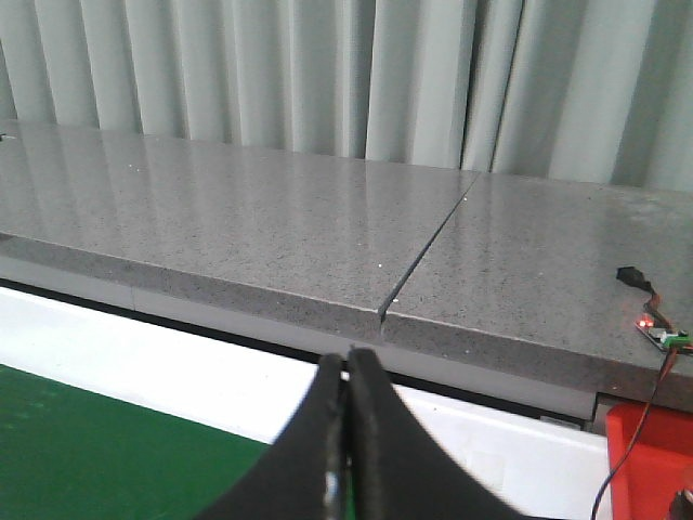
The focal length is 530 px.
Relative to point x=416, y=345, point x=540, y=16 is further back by 39.9 cm.
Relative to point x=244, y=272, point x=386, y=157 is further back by 53.7 cm.
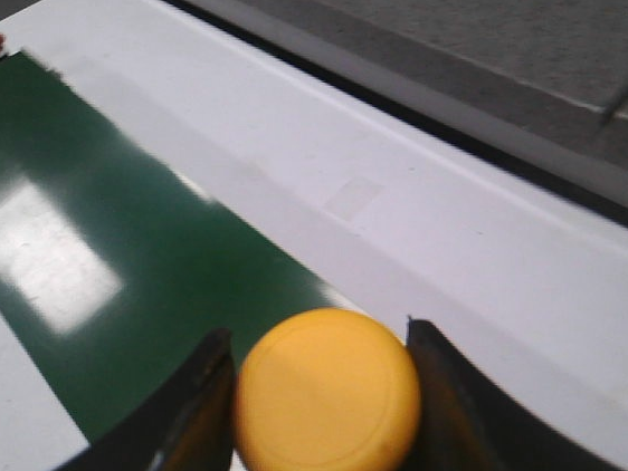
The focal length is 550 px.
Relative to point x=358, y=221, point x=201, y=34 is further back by 21.6 cm.
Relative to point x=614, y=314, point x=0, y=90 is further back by 15.8 cm.
